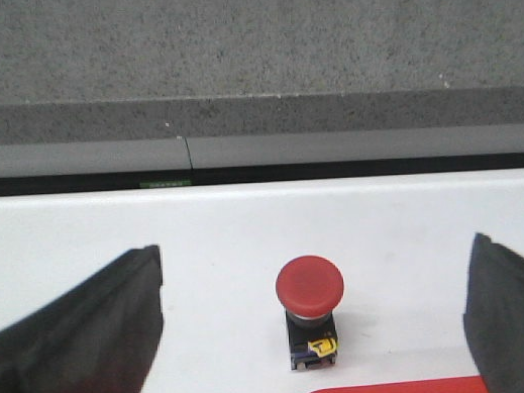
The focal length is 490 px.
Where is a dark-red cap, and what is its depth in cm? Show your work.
Pixel: (309, 286)
Endpoints: (276, 286), (343, 286)
Apparent size = 343 - 276 = 67 px
True size ≈ 3.8 cm
Depth = focal length × true size / apparent size = 490 × 3.8 / 67 = 27.8 cm
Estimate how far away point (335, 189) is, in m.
0.432
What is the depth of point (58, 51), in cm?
41.1
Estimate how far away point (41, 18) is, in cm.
45.0
